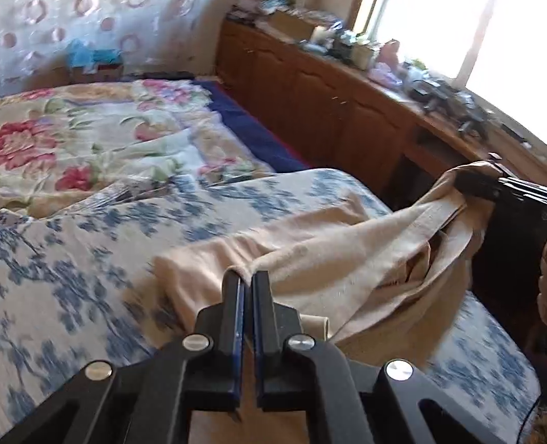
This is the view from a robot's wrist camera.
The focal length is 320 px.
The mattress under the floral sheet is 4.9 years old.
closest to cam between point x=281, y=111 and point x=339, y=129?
Point x=339, y=129
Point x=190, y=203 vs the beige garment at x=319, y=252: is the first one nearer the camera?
Nope
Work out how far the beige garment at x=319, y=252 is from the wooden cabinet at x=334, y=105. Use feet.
Approximately 4.6 feet
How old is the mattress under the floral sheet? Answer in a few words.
4.9 years old
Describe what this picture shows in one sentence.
A beige cloth lies on a blue and white floral sheet, with one end held up by a gripper on the right and another gripper in the foreground.
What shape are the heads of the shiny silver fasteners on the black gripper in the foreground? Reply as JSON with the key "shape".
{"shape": "round"}
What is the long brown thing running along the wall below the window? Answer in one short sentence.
It is a row of wooden cabinets.
